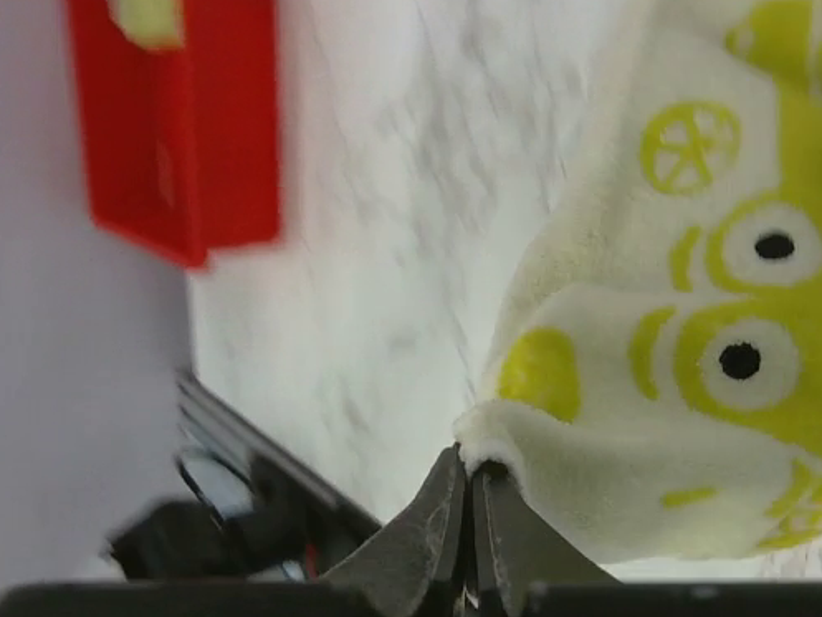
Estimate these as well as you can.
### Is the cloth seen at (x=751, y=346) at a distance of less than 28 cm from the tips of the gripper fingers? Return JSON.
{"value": true}

